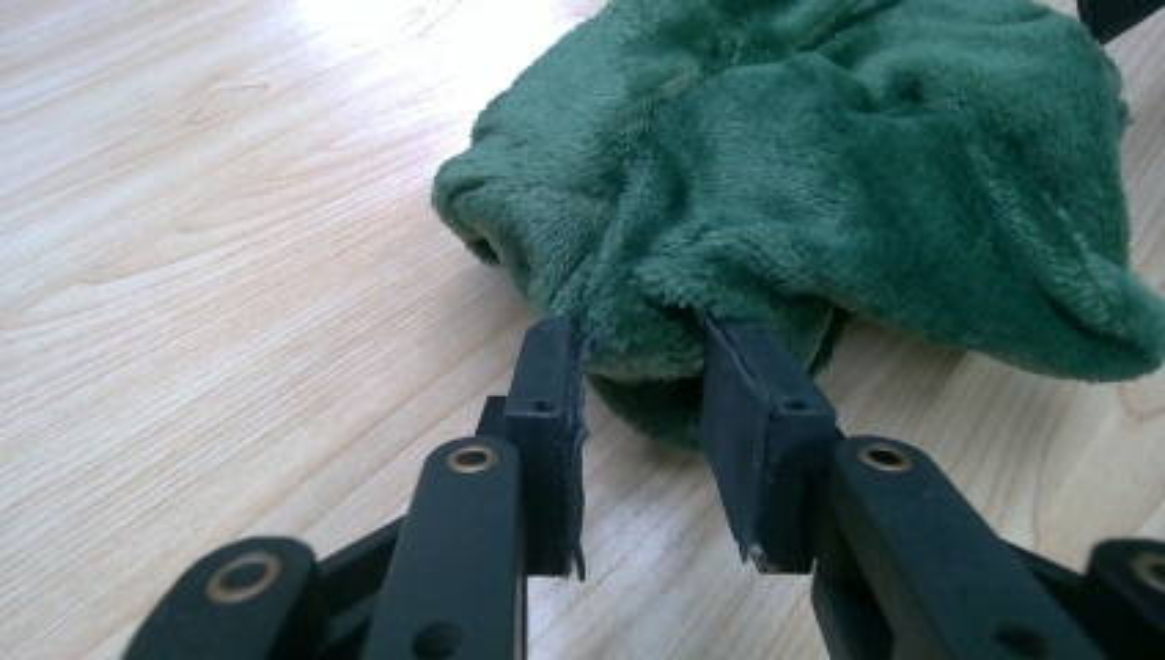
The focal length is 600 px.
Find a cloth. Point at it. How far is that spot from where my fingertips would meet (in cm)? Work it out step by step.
Where the fingertips would meet: pixel (633, 370), depth ≈ 11.4 cm
Cloth: pixel (825, 177), depth ≈ 11.7 cm
Ahead = object depth - fingertip depth = 11.7 - 11.4 = 0.3 cm
Right of the fingertips ≈ 3.8 cm
Down from the fingertips ≈ -3.8 cm
Distance = sqrt(ahead^2 + right^2 + down^2) = sqrt(0.3^2 + 3.8^2 + (-3.8)^2) = 5.4 cm
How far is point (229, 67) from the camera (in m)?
0.235
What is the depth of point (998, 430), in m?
0.144
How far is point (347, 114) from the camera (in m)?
0.217
